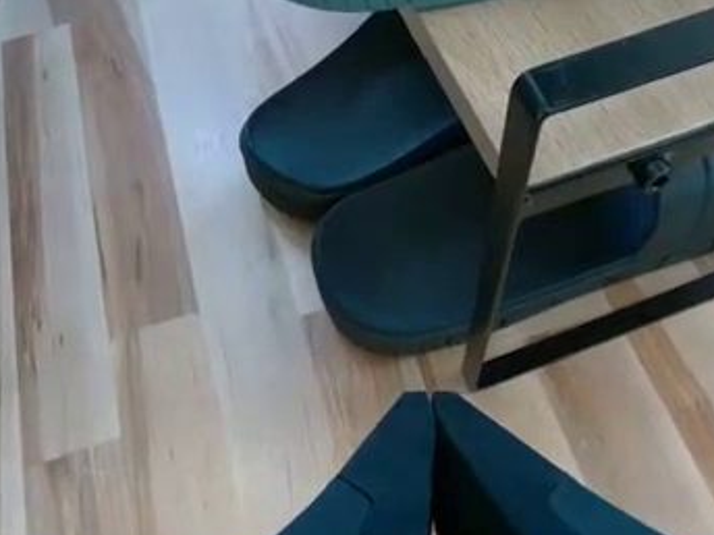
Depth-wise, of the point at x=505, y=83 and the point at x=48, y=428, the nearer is the point at x=505, y=83.
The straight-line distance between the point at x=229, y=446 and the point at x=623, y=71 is 22.0cm.
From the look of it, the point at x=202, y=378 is 30.3cm from the camera.
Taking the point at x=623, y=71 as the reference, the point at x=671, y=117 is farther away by 3.3cm.
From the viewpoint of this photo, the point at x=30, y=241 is 35.2cm away.
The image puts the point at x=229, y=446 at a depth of 28.5cm.
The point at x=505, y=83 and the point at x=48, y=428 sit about 24.5cm from each other.
